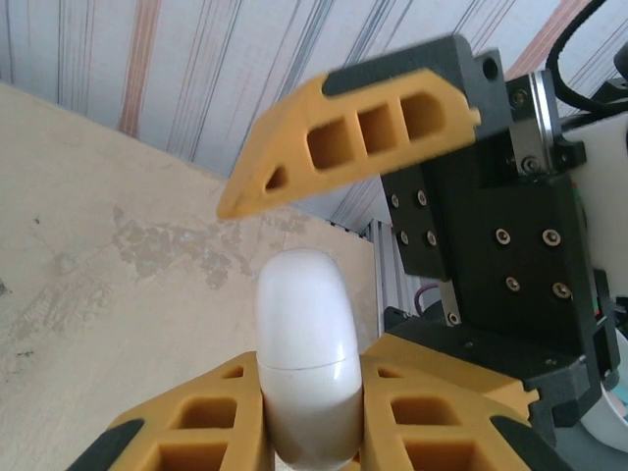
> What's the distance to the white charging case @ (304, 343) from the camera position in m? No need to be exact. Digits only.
0.07
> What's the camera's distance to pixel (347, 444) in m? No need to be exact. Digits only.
0.07
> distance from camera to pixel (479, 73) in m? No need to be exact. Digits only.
0.10
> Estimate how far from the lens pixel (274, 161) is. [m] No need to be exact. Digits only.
0.09
